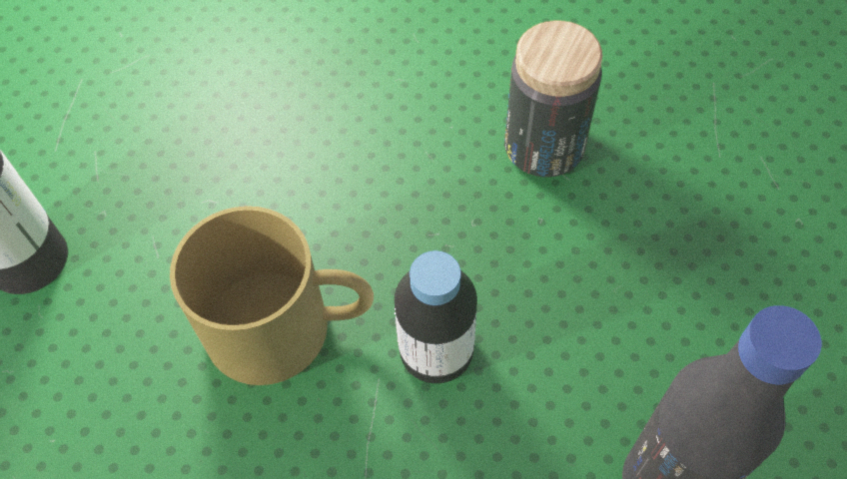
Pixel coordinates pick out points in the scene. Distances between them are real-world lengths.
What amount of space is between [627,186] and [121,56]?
1.451 feet

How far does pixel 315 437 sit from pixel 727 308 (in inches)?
12.03

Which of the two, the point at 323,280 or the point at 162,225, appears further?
the point at 162,225

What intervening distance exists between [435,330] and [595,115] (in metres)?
0.276

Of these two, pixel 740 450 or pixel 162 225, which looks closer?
pixel 740 450

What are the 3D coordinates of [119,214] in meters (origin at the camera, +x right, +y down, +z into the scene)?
(-0.235, -0.020, 0.696)

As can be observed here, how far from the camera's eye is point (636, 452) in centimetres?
54.3

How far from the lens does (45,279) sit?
66.0cm

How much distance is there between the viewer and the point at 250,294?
0.655m

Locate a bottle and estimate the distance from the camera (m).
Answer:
(727, 404), 0.427 m

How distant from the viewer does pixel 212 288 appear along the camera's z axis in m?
0.637

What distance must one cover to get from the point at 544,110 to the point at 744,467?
28.1cm

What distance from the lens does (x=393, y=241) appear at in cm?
67.9

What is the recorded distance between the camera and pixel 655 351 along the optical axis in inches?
24.82

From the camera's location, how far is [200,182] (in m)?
0.710

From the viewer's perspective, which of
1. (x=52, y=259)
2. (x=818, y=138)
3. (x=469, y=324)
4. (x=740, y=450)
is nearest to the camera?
(x=740, y=450)

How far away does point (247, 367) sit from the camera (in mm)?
596

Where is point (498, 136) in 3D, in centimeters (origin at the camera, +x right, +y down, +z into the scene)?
(6.1, -8.3, 72.6)
